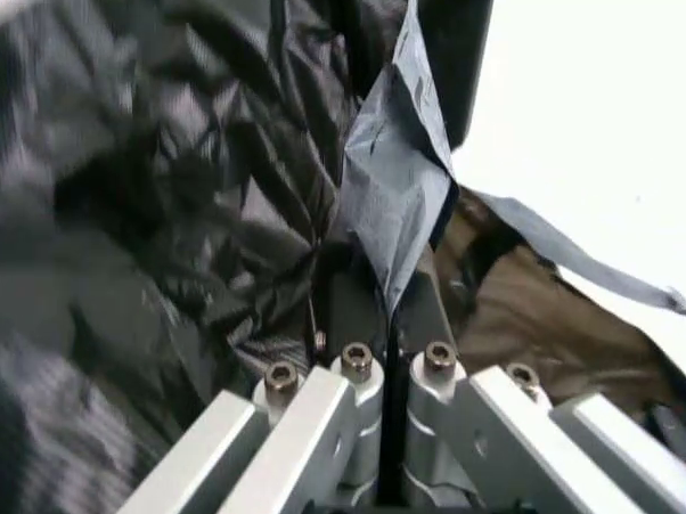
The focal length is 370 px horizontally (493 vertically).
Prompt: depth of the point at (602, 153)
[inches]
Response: ~23.3 inches

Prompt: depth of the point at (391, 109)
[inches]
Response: ~4.3 inches

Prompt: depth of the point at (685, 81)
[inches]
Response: ~20.8 inches

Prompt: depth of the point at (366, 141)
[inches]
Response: ~4.3 inches

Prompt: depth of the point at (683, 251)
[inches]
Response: ~28.6 inches

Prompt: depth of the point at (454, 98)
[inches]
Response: ~16.6 inches

